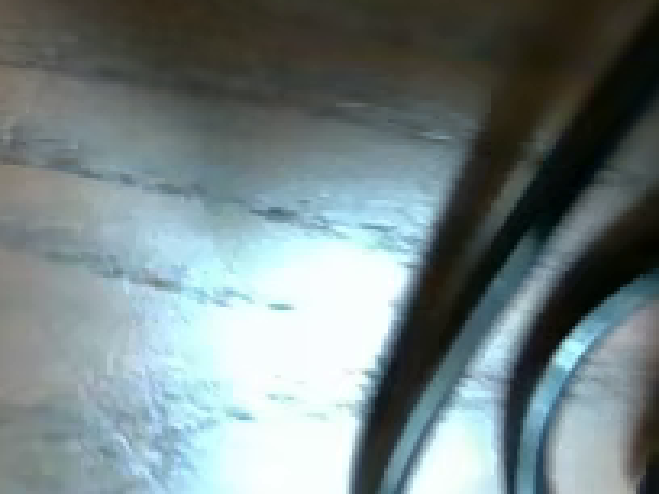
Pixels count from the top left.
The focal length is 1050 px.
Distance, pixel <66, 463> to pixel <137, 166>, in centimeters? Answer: about 3.5 centimeters
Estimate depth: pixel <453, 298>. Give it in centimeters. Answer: about 9.2 centimeters
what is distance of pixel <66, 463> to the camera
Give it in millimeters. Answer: about 103 millimeters
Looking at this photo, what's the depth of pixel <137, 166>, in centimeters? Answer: about 8.3 centimeters
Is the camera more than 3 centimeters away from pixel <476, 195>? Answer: yes
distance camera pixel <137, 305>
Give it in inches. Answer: about 3.6 inches
